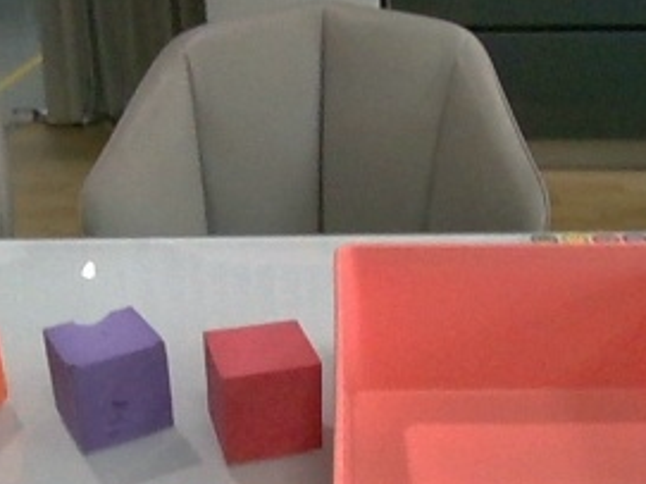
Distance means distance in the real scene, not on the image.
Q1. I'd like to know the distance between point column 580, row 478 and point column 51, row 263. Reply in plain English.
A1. The distance is about 21 in.

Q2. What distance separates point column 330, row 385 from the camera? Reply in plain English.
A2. About 25 in from the camera.

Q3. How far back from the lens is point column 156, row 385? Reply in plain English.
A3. 23 in.

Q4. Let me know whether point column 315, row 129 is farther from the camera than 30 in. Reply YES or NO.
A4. YES

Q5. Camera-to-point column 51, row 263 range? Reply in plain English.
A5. Around 34 in.

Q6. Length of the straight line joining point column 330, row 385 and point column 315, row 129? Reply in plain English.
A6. Estimated: 20 in.

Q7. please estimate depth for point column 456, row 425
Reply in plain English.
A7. Estimated at 24 in.

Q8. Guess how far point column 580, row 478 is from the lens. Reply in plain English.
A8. It's 21 in away.

